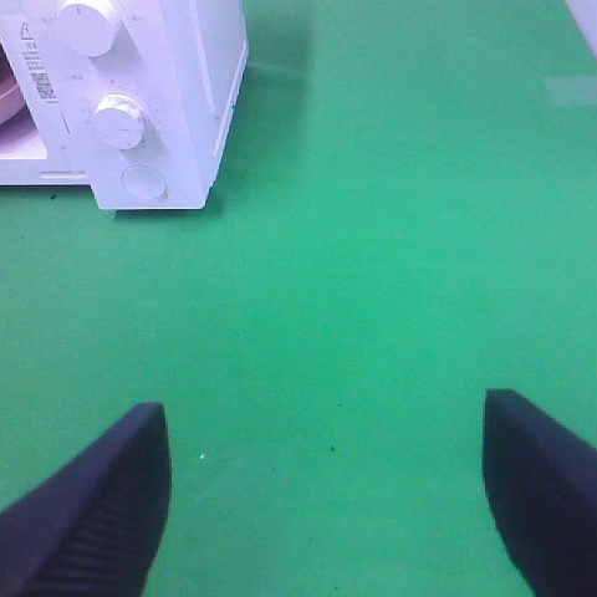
How far forward until the jaws are level with the round button at (x=88, y=24)? Tell me briefly.
0.331 m.
Before grasping the round button at (x=88, y=24), what lateral and vertical alignment move is needed? Tell me briefly.
About 0.139 m to the left and 0.079 m up.
